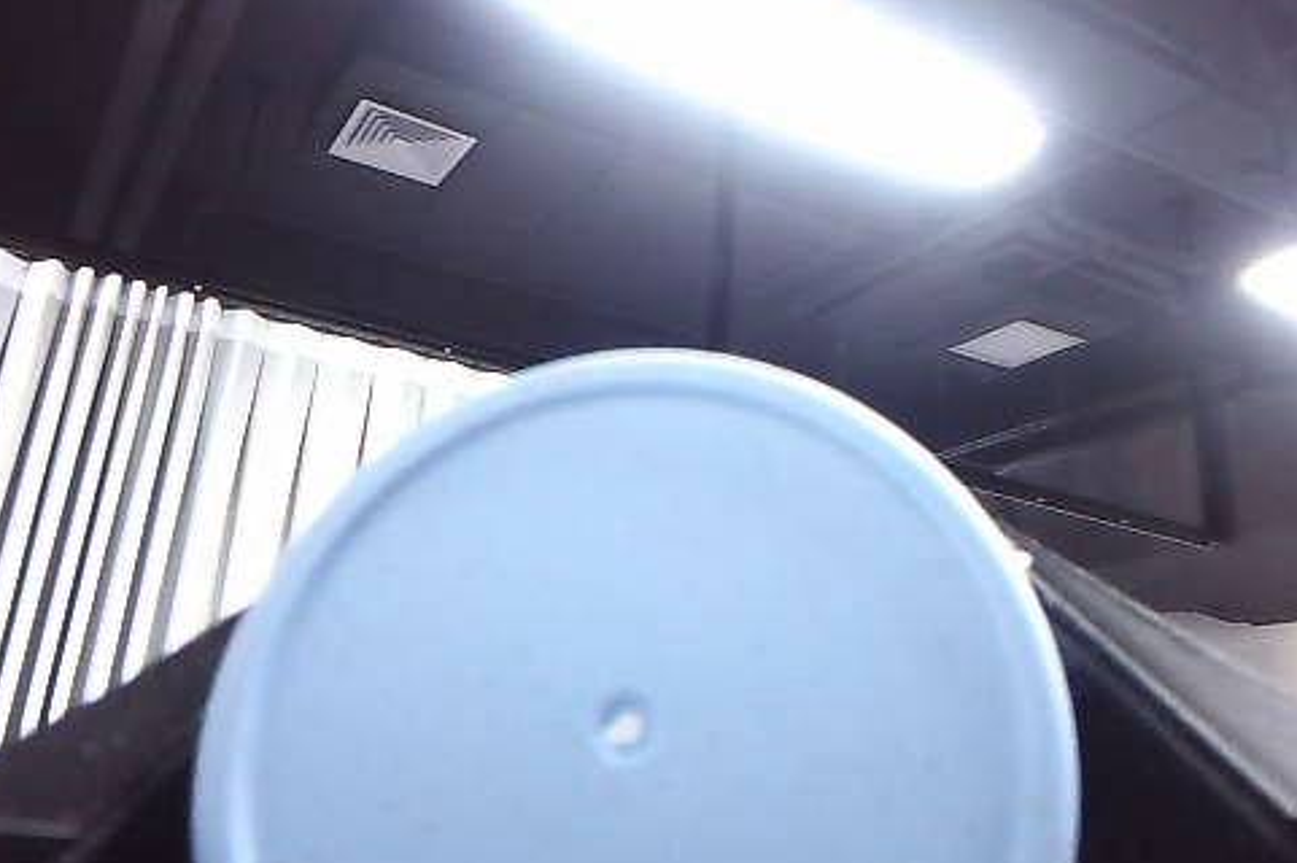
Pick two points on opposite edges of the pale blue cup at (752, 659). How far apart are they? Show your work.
True size ≈ 6.7 cm
Opposite edges: (225, 659), (1058, 659)
Size in pixels = 1058 - 225 = 833 px
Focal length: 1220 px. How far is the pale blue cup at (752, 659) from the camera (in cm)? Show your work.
Depth = focal length * true size / size in pixels = 1220 * 6.7 / 833 = 9.8 cm
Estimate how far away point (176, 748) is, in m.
0.098
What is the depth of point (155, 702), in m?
0.095
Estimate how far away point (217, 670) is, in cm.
10.3
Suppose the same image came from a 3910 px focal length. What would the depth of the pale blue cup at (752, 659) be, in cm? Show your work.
Depth = focal length * true size / size in pixels = 3910 * 6.7 / 833 = 31.4 cm
